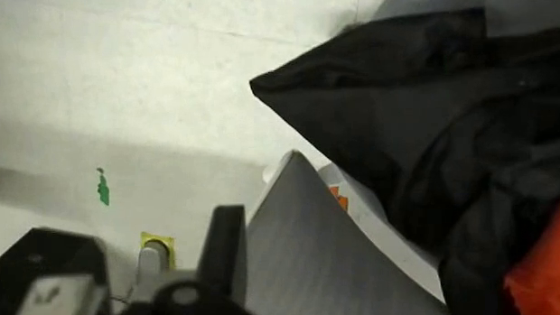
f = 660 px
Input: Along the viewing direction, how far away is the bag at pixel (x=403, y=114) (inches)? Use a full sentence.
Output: The range from the camera to the bag at pixel (x=403, y=114) is 24.3 inches.
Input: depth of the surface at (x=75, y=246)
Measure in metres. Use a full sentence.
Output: The range from the camera to the surface at (x=75, y=246) is 1.528 metres.
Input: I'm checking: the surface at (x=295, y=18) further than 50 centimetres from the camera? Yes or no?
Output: Yes.
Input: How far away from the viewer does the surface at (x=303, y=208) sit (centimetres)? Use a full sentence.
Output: Along the camera's viewing axis, the surface at (x=303, y=208) is 59.5 centimetres out.
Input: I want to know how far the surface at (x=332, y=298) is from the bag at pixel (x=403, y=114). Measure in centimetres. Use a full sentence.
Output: The 3D distance between the surface at (x=332, y=298) and the bag at pixel (x=403, y=114) comes to 18.3 centimetres.
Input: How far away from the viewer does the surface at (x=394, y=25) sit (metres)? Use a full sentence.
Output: Along the camera's viewing axis, the surface at (x=394, y=25) is 0.633 metres out.
